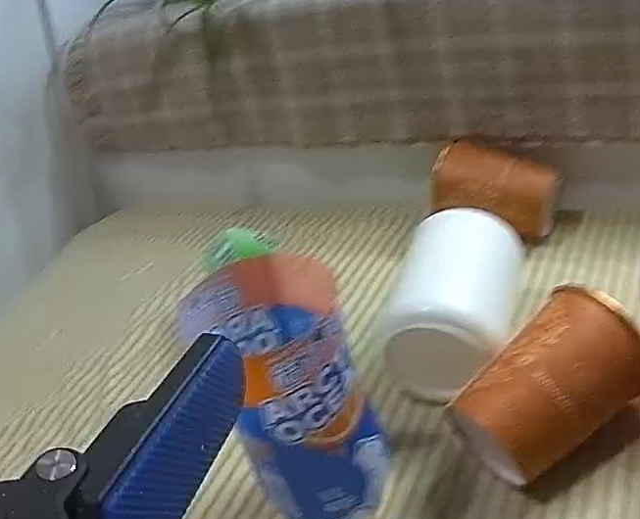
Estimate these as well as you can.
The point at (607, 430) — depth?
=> 11.0 inches.
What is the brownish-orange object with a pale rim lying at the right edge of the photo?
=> A paper cup
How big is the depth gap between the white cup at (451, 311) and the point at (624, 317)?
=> 1.8 inches.
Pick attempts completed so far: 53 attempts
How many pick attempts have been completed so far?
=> A total of 53 attempts have been completed so far.
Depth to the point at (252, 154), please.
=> 23.0 inches.
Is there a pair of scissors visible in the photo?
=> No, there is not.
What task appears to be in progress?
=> The gripper appears to be handling or approaching a blue printed container among several scattered objects.
